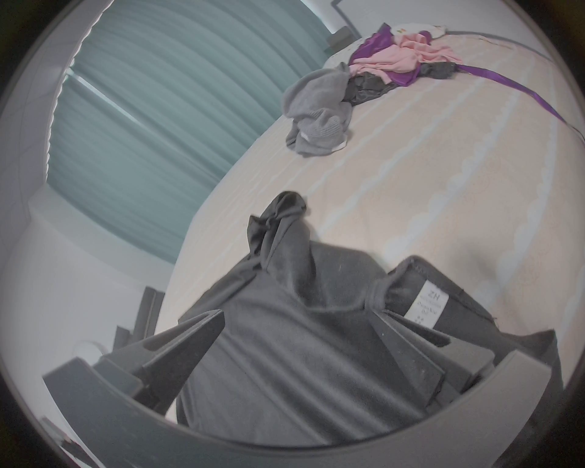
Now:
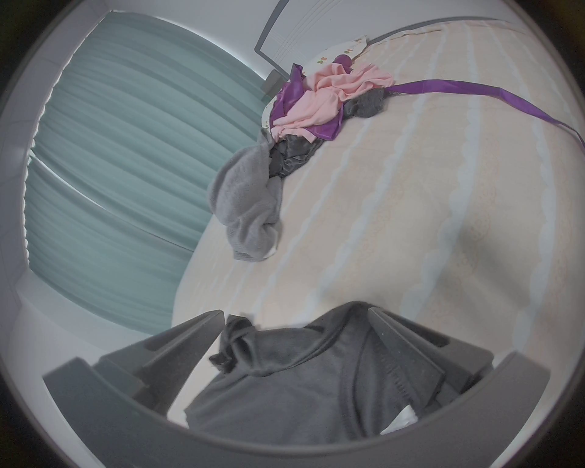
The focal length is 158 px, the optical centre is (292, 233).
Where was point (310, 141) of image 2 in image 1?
[385, 82]
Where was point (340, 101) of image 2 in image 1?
[418, 62]
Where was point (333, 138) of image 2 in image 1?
[406, 85]
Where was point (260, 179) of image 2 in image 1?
[338, 95]
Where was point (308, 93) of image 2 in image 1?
[394, 46]
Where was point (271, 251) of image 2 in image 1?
[341, 145]
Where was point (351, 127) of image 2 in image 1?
[423, 81]
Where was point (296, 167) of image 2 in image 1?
[368, 98]
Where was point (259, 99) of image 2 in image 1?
[322, 50]
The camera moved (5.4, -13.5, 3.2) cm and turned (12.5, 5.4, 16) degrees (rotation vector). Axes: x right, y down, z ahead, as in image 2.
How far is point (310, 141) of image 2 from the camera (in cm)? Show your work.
Same point in image 1: (385, 82)
Lens distortion: too large to triangulate
Estimated depth: about 28.9 cm
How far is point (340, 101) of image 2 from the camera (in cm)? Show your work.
Same point in image 1: (418, 62)
Lens distortion: too large to triangulate
Estimated depth: about 23.0 cm
